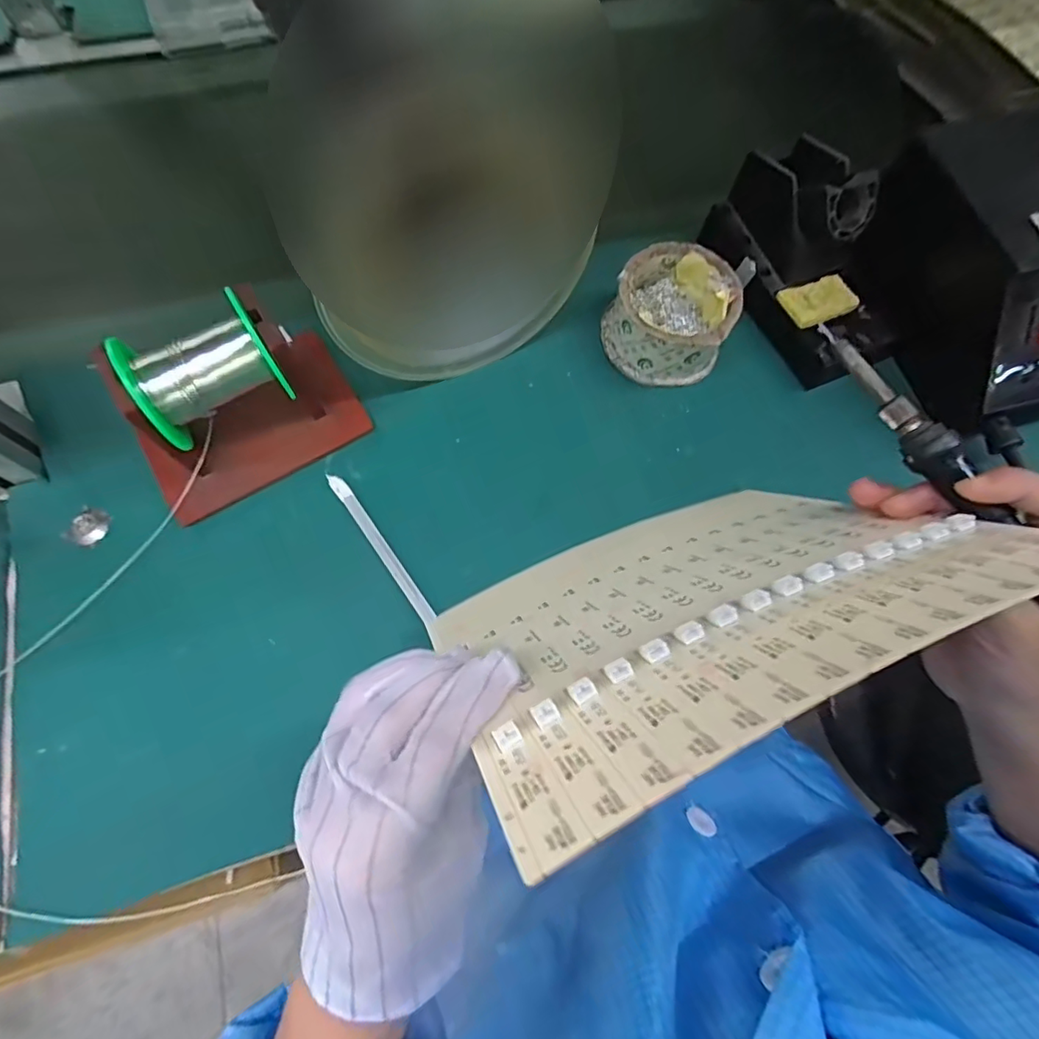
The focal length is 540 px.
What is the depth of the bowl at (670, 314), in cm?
40.0
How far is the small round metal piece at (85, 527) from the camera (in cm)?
35.7
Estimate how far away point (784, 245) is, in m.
0.37
